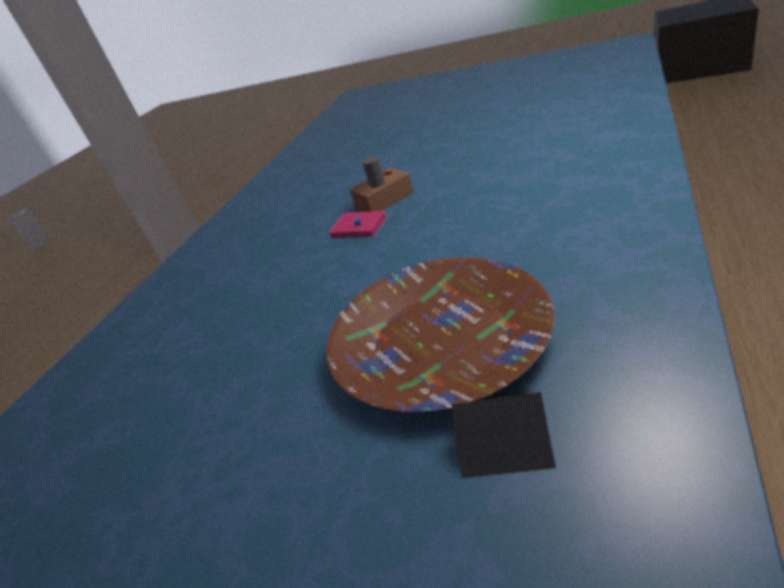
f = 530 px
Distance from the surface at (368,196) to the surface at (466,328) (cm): 33.3 centimetres
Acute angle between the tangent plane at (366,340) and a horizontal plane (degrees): 21°
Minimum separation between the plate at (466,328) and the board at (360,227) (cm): 14.3 centimetres
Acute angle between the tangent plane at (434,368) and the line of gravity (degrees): 90°
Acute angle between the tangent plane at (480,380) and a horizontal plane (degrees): 22°
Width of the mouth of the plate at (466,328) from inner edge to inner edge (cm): 22.9 centimetres
